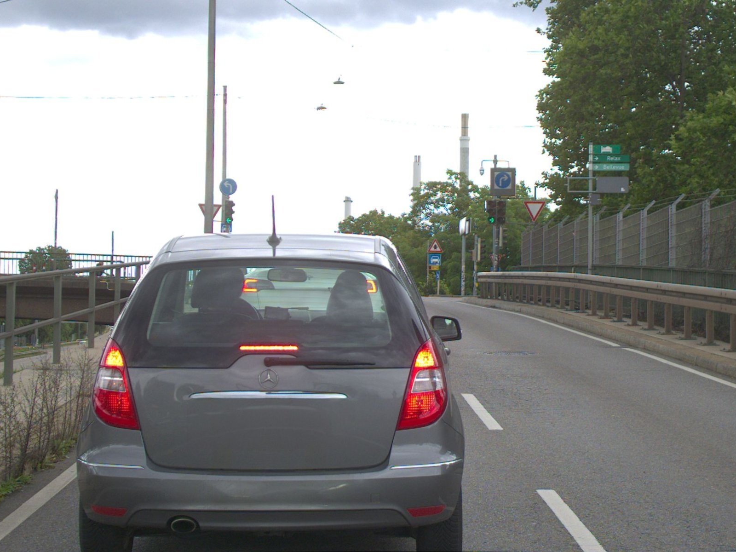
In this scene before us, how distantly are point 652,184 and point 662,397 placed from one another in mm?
24784

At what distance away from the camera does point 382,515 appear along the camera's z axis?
6.75m

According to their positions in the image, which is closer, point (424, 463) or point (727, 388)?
point (424, 463)

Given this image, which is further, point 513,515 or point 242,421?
point 513,515

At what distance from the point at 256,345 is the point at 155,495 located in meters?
0.77

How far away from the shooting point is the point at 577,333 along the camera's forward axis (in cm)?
2764

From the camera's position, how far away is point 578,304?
116ft

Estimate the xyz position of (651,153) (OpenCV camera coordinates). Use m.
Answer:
(7.02, -3.01, 39.01)

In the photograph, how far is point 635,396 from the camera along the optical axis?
52.2ft

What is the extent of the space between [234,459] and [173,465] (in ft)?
0.87

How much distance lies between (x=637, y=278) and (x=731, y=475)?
2104 centimetres

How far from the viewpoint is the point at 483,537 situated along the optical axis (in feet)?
27.3

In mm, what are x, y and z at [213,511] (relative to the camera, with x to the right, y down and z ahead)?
(-656, 990, 6678)

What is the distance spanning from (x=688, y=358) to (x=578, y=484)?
1143 cm

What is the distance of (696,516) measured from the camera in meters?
9.03

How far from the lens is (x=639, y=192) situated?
34464 mm

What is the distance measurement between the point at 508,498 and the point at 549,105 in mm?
36109

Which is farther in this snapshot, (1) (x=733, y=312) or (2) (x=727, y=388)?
(1) (x=733, y=312)

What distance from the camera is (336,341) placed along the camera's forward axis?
705 cm

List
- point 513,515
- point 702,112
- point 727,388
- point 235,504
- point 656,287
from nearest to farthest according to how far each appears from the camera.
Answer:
1. point 235,504
2. point 513,515
3. point 727,388
4. point 656,287
5. point 702,112

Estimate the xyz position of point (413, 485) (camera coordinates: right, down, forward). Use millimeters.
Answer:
(194, 895, 6773)

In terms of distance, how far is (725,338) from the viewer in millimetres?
22004

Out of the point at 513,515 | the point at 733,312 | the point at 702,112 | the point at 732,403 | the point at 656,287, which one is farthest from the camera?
the point at 702,112
